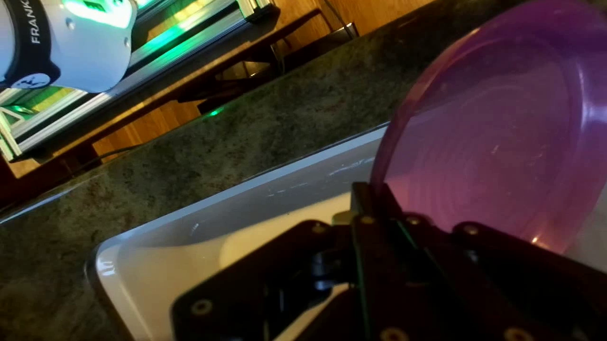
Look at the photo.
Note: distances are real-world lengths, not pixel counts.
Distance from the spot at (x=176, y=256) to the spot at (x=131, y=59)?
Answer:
around 15.1 inches
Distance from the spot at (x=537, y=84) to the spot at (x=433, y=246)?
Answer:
around 5.5 inches
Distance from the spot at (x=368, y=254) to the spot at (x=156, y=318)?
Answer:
around 23.8 inches
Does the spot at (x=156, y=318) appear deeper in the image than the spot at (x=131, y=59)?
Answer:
yes
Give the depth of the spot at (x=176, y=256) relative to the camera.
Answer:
around 26.7 inches
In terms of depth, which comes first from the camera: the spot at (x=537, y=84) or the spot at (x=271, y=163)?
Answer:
the spot at (x=537, y=84)
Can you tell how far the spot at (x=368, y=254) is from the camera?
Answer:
around 3.9 inches
